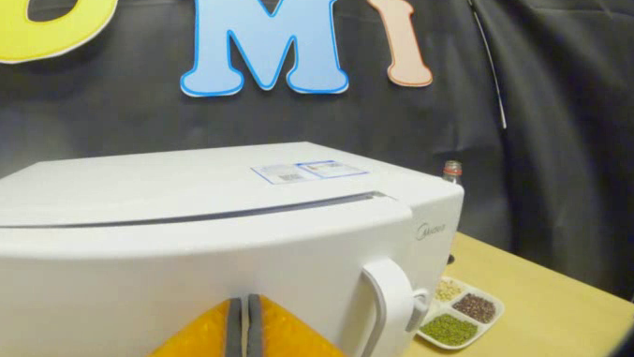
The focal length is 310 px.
What's the camera's distance to the spot at pixel x=29, y=210, in cm? Tell me briefly. Answer: Maybe 12 cm.
Guess how far the spot at pixel x=481, y=63 is from the lens. (in cm) Tell me briefly. Answer: Its depth is about 92 cm.
At what distance from the camera does the spot at pixel x=89, y=108 appear, in cm? Tell me briefly. Answer: It's about 37 cm away.
the spot at pixel x=401, y=203 or the spot at pixel x=135, y=220 nearer to camera
Tell me briefly. Answer: Looks like the spot at pixel x=135, y=220.
Guess how far the spot at pixel x=349, y=260 is from the lens. (in cm) Tell me briefly. Answer: Roughly 16 cm from the viewpoint.
Report the depth value at the spot at pixel x=67, y=346. (in cm) Tell me briefly. Answer: 10 cm, roughly.
